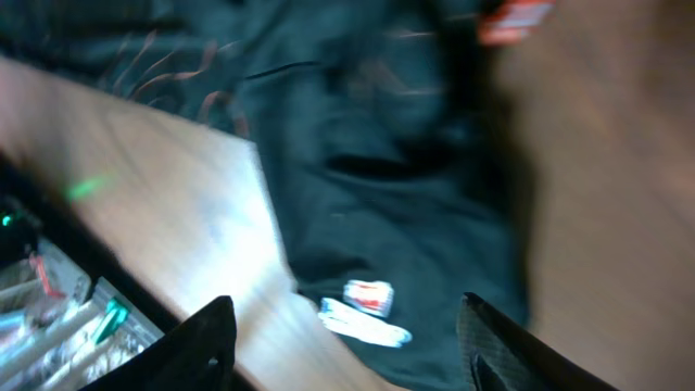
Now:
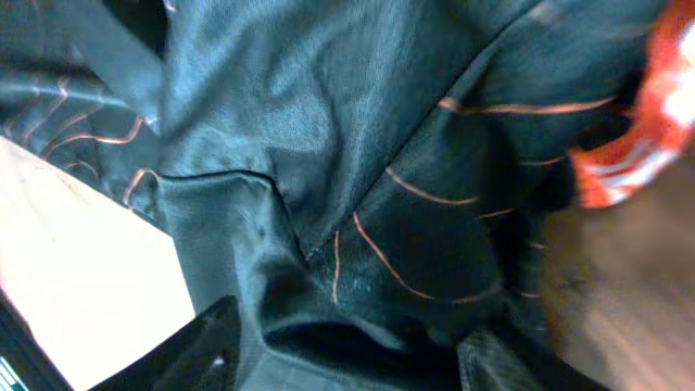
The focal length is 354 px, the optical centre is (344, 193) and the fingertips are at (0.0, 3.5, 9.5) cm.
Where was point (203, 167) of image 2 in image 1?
[274, 66]
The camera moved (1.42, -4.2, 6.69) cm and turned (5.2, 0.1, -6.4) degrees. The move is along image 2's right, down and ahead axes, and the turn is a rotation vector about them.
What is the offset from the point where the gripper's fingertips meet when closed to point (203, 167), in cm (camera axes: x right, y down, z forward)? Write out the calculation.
In image 1: (274, 66)
Lens distortion: small
With the camera's turn undone = (274, 66) rotated by (-5.2, -0.1, 6.4) degrees = (288, 94)
Parallax in x = 288 - 203 = 85 px
Pixels from centre = 288 - 344 = -56 px
Depth = (focal length * move right - pixels from centre * move ahead) / parallax = (354 * 1.42 - (-56) * 6.69) / 85 = (502.68 - (-374.64)) / 85 = 877.32 / 85 = 10.3 cm
Right of the camera = (x - centre x) * depth / focal length = (203 - 344) * 10.3 / 354 = -4.1 cm
Down from the camera = (y - centre y) * depth / focal length = (167 - 193) * 10.3 / 354 = -0.8 cm
Offset = (right, down, depth) - fingertips = (-4.1, -0.8, 10.3) - (0.0, 3.5, 9.5) = (-4.1, -4.3, 0.8) cm
Between the fingers? no
